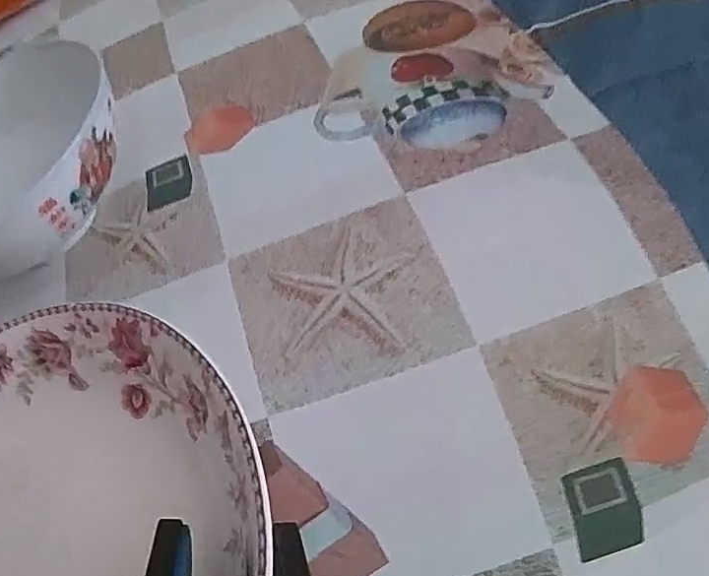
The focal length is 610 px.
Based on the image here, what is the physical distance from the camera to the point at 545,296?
7.14 inches

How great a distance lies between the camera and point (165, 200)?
0.758 feet

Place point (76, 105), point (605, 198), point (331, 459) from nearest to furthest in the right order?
point (331, 459)
point (605, 198)
point (76, 105)

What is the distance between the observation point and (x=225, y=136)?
0.796ft

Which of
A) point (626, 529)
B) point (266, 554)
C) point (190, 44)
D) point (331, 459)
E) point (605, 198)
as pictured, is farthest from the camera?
point (190, 44)

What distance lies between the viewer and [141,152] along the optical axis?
0.250 meters

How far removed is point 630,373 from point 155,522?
0.139m

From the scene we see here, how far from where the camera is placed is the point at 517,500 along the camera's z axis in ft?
0.500

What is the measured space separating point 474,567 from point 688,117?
186mm

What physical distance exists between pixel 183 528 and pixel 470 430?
0.292 ft

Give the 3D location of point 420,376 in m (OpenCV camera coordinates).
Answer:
(0.020, 0.025, 0.175)

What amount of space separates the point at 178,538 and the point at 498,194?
153mm

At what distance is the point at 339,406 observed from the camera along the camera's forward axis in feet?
0.572

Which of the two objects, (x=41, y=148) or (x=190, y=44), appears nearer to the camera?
(x=41, y=148)

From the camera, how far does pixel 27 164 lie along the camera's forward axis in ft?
0.746

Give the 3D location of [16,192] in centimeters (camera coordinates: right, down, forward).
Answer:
(-13.9, -4.5, 22.4)

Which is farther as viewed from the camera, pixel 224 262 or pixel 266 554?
pixel 224 262

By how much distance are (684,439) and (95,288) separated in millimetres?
209

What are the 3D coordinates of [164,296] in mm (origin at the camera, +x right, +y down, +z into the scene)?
(-66, 3, 206)

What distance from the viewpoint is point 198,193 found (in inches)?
9.03

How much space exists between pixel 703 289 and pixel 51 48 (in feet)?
0.853

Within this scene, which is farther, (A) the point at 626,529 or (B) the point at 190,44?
(B) the point at 190,44

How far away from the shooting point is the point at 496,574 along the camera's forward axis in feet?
0.469
